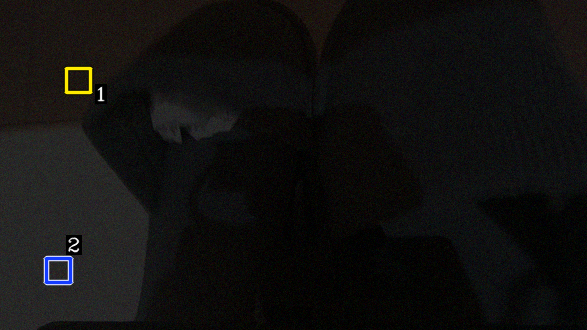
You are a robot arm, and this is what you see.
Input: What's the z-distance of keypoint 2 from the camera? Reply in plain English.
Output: 24.2 cm or so.
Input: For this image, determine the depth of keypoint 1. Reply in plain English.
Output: Roughly 26.3 cm.
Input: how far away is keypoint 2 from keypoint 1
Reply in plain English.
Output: Looks like 16.2 cm.
